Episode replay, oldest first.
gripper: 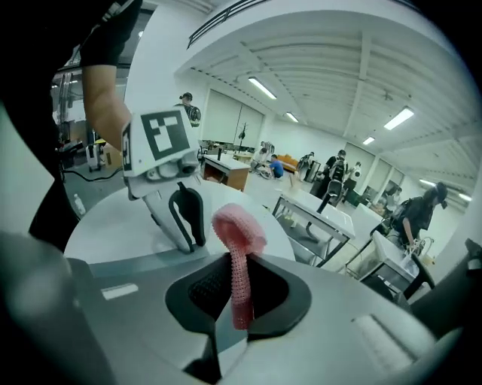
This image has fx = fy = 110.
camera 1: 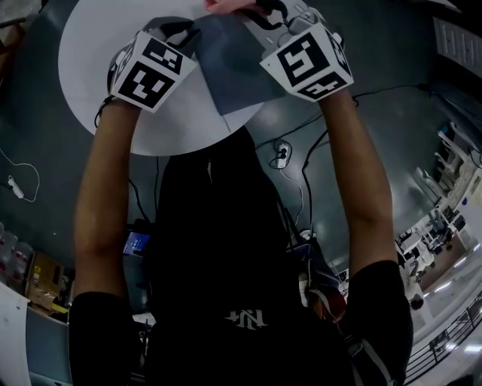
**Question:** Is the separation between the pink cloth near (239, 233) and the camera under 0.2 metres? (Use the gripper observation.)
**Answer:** Yep.

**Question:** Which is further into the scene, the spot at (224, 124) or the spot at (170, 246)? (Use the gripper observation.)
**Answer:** The spot at (224, 124).

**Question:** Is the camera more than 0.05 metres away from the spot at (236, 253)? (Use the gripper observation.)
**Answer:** Yep.

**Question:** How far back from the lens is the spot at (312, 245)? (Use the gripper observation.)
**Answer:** About 1.01 metres.

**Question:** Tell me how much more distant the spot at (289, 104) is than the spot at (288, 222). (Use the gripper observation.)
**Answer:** About 2.32 metres.

